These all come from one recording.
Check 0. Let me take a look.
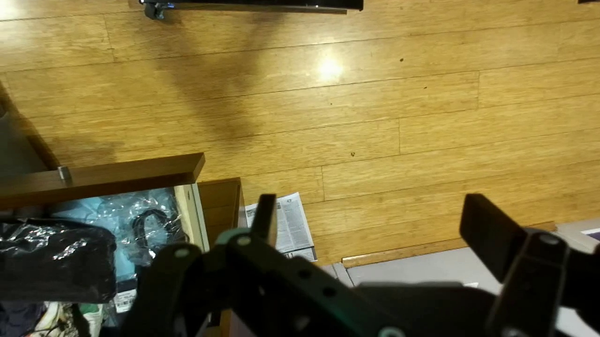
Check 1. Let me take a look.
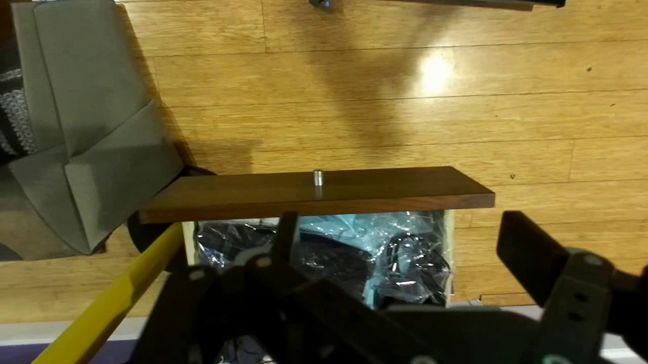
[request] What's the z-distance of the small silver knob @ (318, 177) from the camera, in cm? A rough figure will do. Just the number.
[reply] 42
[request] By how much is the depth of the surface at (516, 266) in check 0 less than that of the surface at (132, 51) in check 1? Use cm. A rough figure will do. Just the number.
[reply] 92
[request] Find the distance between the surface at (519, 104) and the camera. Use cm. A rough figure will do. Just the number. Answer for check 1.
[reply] 109
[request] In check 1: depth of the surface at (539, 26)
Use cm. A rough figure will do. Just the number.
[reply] 103
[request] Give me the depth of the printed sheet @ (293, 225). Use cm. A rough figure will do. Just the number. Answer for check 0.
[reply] 127
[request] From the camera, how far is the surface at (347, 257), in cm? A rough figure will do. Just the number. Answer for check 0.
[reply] 135
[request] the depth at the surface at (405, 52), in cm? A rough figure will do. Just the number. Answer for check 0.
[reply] 118
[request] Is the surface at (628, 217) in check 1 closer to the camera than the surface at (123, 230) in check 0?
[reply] no
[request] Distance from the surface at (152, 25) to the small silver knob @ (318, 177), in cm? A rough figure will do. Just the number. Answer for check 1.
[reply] 85
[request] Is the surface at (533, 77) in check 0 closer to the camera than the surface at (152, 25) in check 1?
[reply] no
